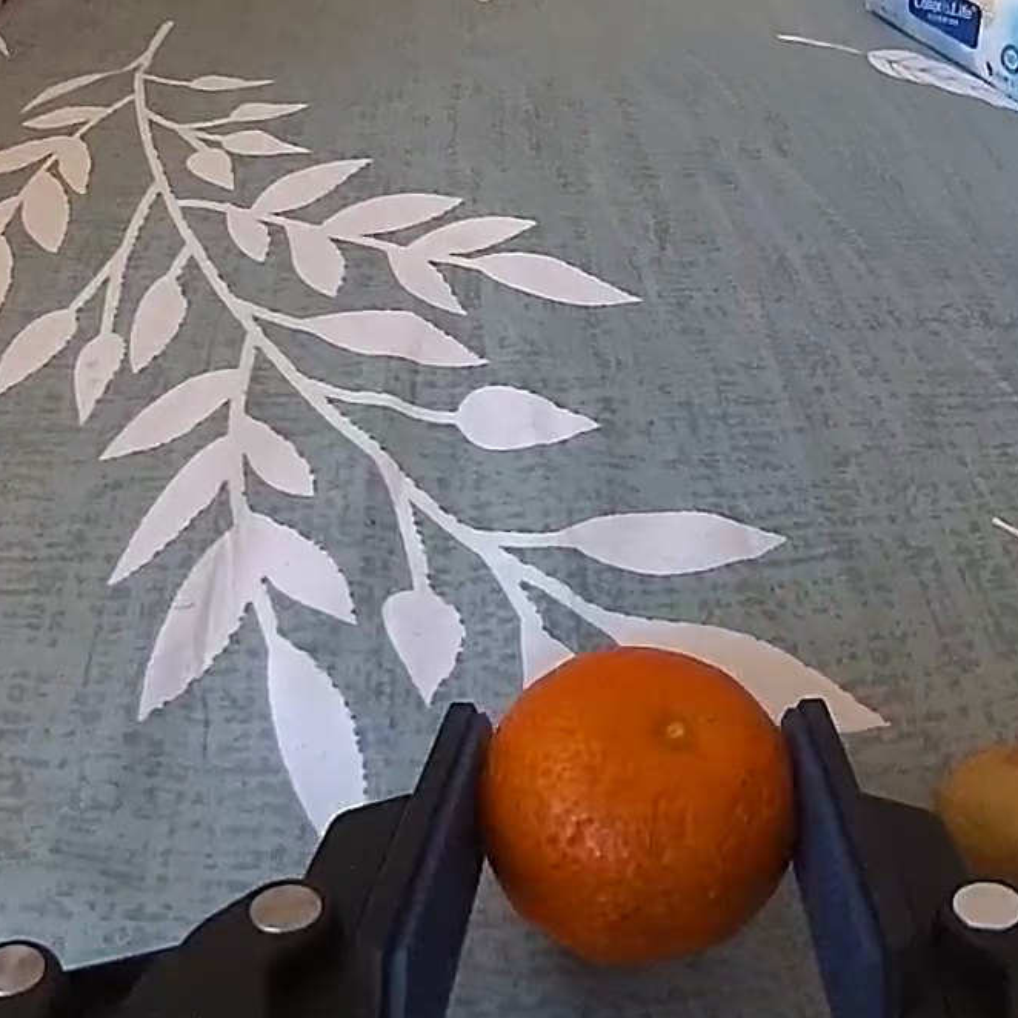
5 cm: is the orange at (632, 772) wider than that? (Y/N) N
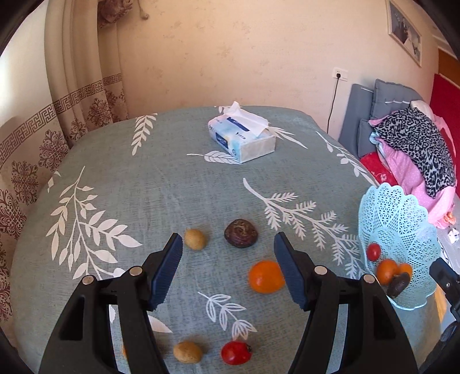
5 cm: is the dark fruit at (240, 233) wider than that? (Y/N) N
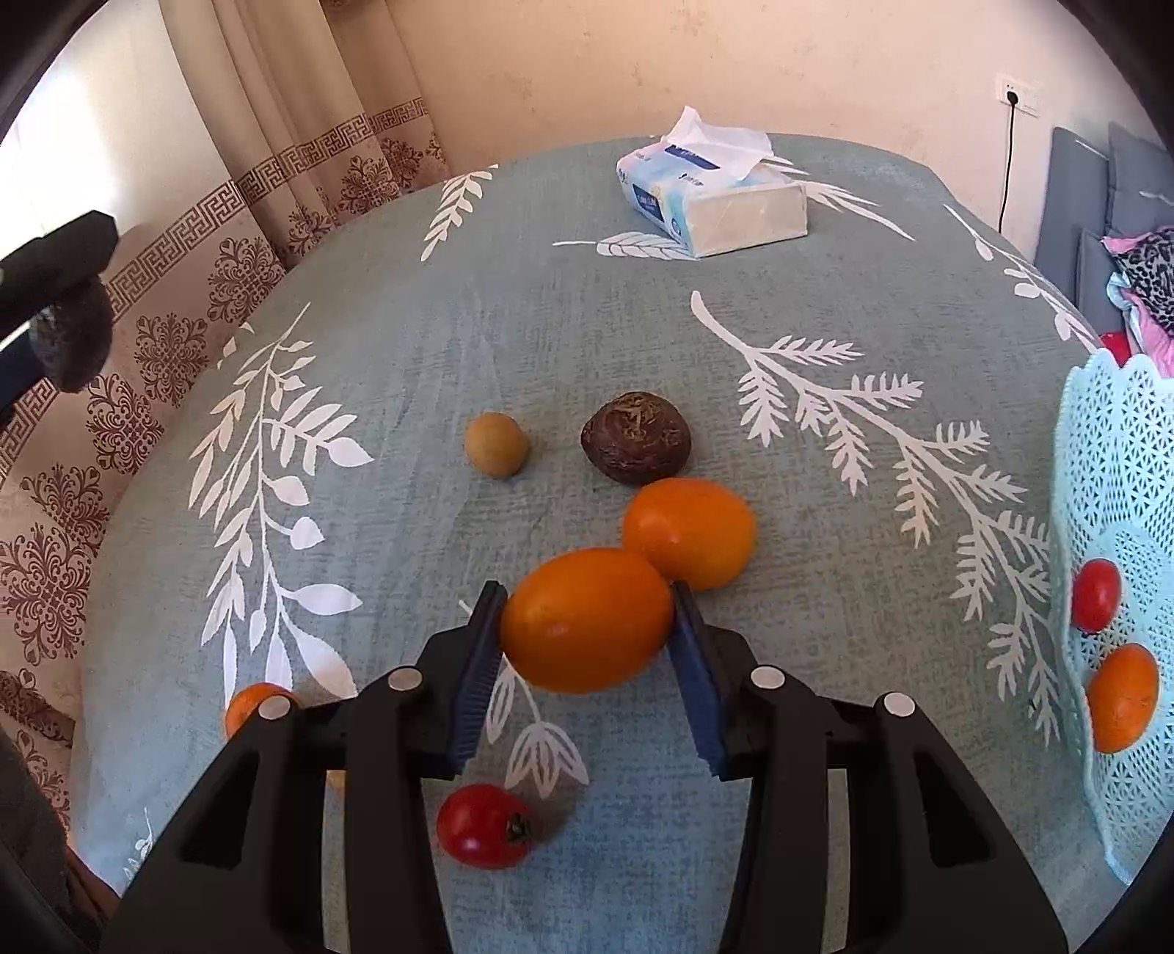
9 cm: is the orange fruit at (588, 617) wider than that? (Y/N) N
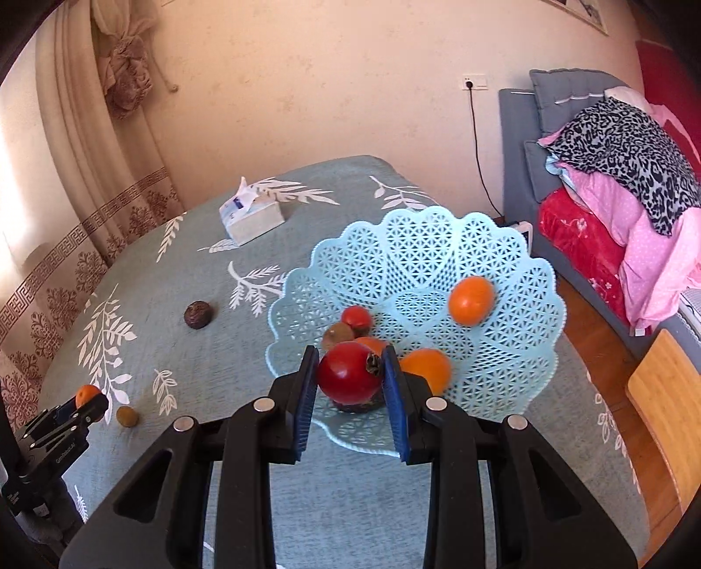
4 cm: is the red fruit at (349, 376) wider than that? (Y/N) N
